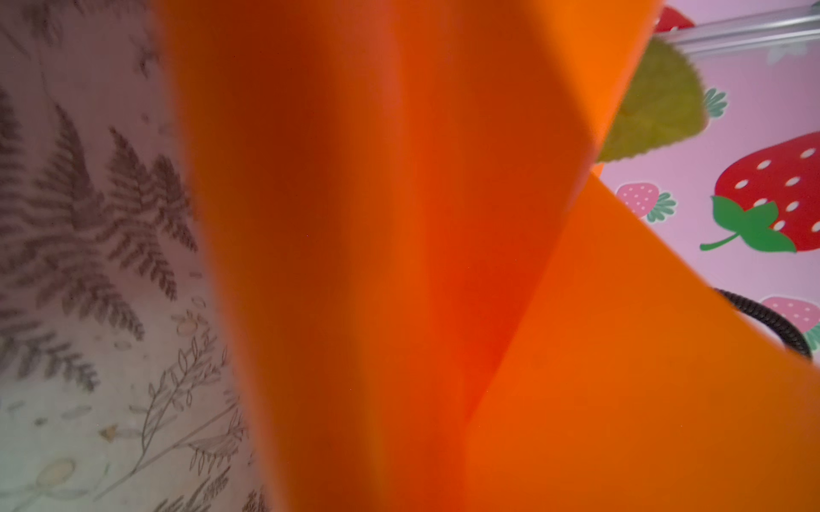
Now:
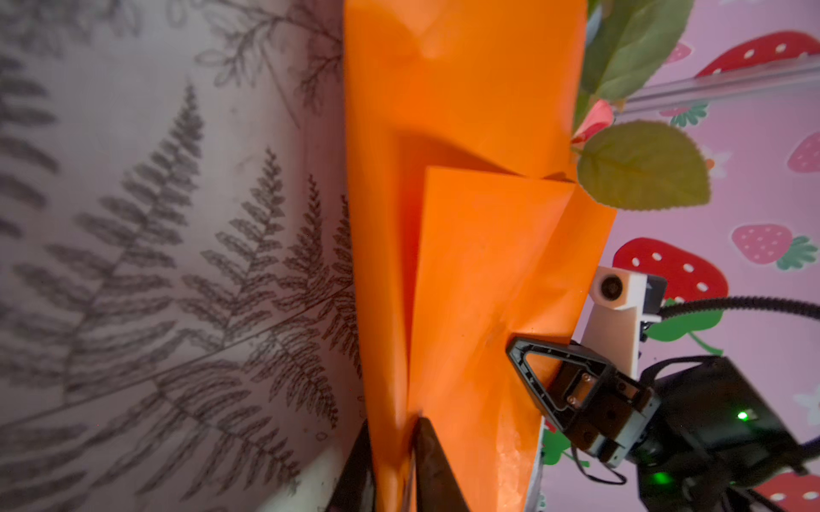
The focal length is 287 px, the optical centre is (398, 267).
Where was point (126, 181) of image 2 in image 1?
out of view
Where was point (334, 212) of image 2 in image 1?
[98, 144]
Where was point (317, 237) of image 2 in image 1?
[79, 166]
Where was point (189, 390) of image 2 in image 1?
out of view
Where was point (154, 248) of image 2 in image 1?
out of view
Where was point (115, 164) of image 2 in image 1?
out of view
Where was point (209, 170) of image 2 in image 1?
out of view
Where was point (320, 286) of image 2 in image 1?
[93, 211]
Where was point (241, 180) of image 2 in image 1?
out of view
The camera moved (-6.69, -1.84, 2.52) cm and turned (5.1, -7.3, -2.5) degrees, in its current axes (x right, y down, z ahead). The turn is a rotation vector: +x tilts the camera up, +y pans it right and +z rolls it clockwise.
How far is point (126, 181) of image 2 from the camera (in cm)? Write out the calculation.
Match in image 1: out of view, so can't triangulate
Estimated depth: about 5.0 cm
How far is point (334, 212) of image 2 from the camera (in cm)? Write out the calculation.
Match in image 1: (98, 144)
Lens distortion: small
Corrected for the turn = (98, 144) rotated by (-5.1, 7.3, 2.5) degrees = (178, 174)
Disparity in x = 178 - 334 = -156 px
Pixels from centre = 178 - 398 = -220 px
Depth = (focal length * move right - pixels from centre * move ahead) / disparity = (287 * (-6.69) - (-220) * 2.52) / (-156) = (-1920.03 - (-554.4)) / (-156) = -1365.63 / (-156) = 8.8 cm
